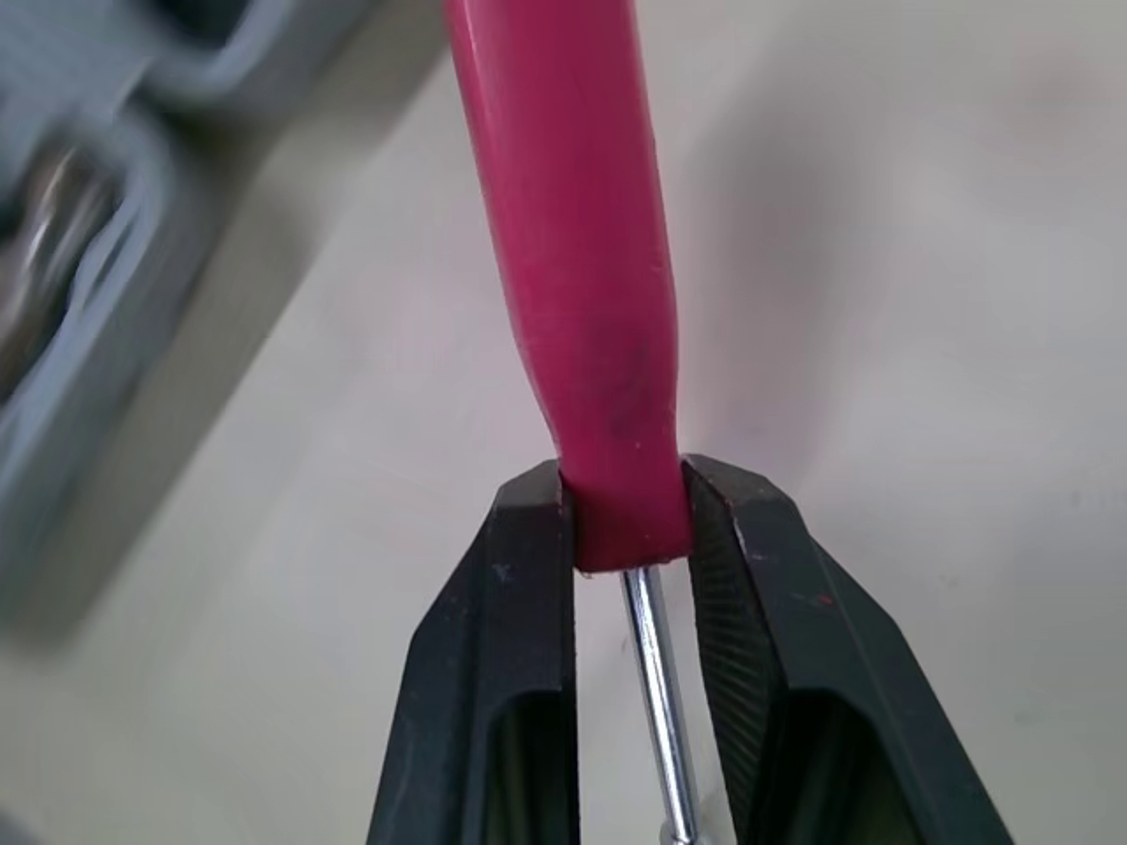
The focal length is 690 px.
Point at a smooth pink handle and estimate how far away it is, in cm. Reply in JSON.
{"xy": [550, 69], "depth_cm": 7.2}
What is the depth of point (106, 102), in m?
0.12
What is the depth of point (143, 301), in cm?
12.5
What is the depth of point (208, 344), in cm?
13.5
